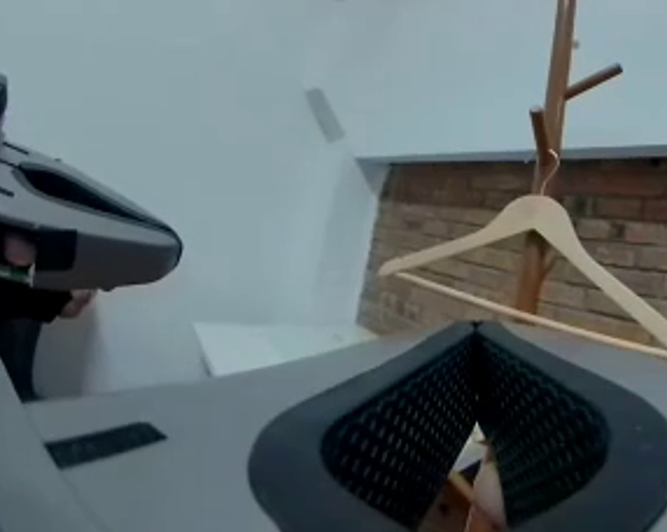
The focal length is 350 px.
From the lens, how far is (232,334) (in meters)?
1.142

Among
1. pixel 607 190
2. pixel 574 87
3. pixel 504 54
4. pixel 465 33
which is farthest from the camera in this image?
pixel 465 33

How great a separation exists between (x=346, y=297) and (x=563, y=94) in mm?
1167

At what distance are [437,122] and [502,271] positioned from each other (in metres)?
0.487

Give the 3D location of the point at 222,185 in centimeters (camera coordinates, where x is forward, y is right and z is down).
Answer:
(126.8, -38.5, -25.5)

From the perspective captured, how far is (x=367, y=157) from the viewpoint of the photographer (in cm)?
128.9

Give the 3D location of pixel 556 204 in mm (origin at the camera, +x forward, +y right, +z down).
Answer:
(368, 265, -63)

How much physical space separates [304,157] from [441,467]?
1338 mm

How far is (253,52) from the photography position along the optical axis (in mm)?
1185

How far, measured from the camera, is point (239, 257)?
52.65 inches

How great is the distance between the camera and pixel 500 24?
768 millimetres

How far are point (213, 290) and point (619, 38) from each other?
1.426 m

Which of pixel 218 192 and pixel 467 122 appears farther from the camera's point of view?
pixel 218 192

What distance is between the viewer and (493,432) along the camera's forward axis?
10.7 cm

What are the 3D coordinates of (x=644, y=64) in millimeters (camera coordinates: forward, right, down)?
(431, 603, -381)

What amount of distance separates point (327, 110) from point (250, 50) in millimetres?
359

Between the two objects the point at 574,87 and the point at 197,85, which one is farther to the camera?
the point at 197,85

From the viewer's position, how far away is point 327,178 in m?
1.372

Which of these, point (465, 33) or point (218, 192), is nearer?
point (465, 33)

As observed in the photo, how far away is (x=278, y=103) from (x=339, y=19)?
1.447 feet

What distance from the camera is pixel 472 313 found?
38.57 inches

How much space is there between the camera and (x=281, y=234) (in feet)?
4.515

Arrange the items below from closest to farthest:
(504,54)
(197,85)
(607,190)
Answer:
(607,190)
(504,54)
(197,85)
